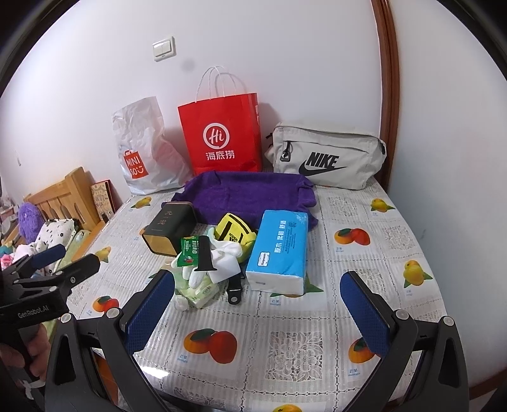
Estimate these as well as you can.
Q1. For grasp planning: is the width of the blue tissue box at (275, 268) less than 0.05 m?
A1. No

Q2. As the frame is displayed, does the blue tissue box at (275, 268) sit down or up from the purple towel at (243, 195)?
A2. Down

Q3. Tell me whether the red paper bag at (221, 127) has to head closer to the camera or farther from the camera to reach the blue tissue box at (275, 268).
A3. Closer

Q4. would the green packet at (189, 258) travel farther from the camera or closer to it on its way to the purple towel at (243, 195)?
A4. Farther

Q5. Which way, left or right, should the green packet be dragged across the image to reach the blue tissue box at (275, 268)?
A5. Right

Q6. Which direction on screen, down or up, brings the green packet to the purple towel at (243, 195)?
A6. Up

